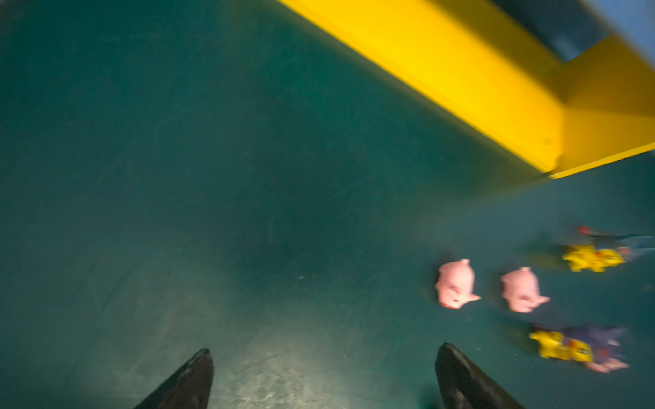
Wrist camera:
<question>Advance the TCP 200 mm along its approach direction: would it remain short of the pig at (453, 286)? Yes or no?</question>
<answer>no</answer>
<question>Which side would I find the pig at (453, 286) on relative to my fingers, left or right?</question>
<answer>right</answer>
